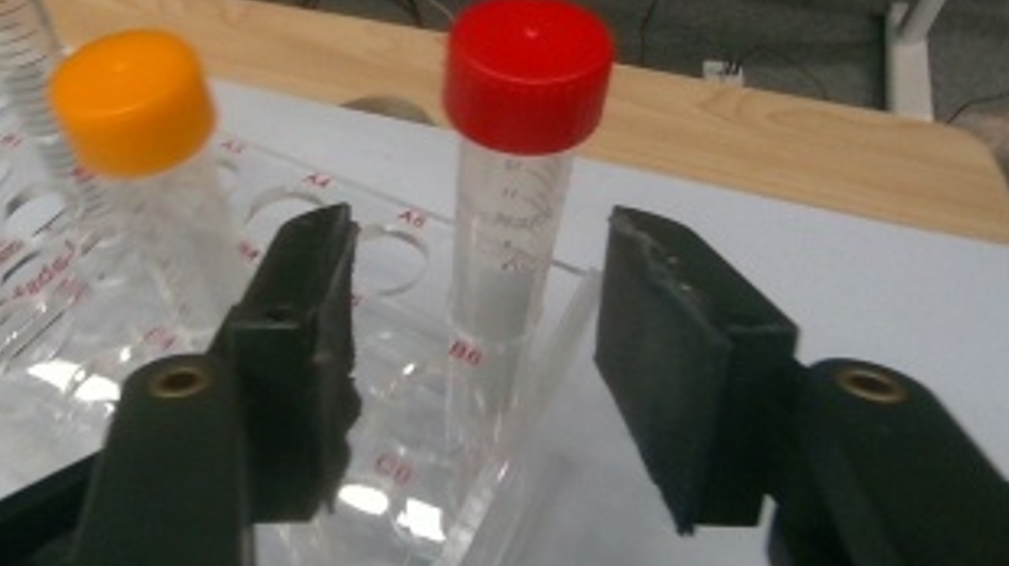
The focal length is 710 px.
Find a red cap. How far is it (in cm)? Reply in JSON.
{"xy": [532, 53], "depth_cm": 8.5}
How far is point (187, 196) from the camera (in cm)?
10.5
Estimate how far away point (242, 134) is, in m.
0.278
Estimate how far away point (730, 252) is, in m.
0.230
